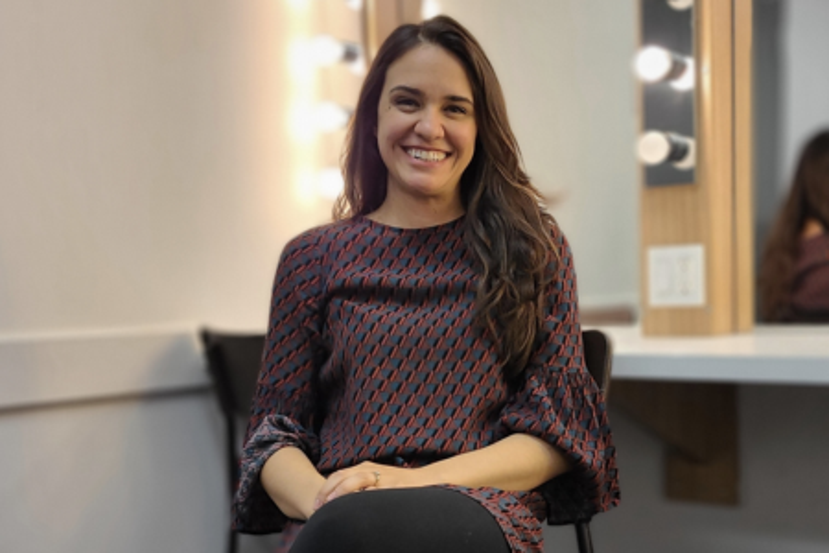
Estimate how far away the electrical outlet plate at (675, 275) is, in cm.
156.3
